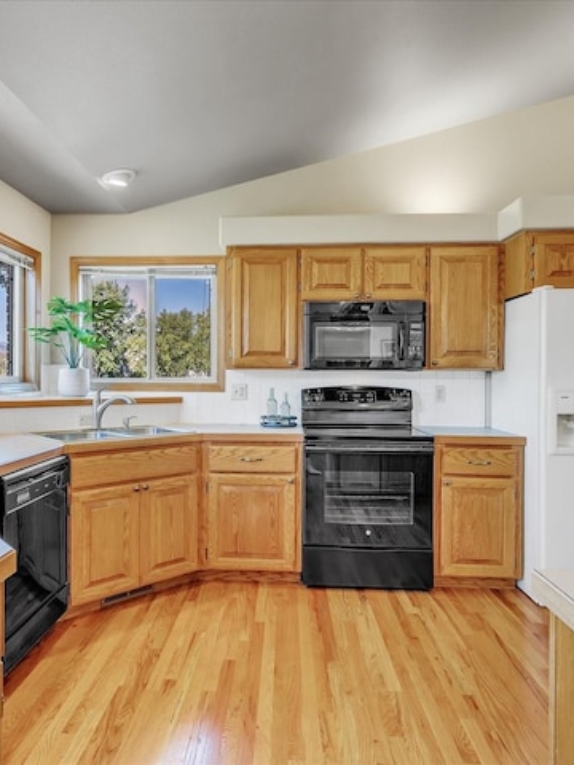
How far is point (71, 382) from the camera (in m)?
3.20
